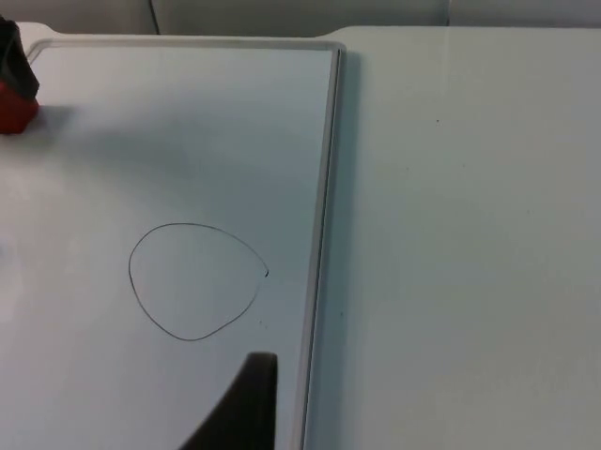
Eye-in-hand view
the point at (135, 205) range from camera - 531 mm
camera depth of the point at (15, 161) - 582 mm
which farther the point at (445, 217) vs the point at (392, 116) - The point at (392, 116)
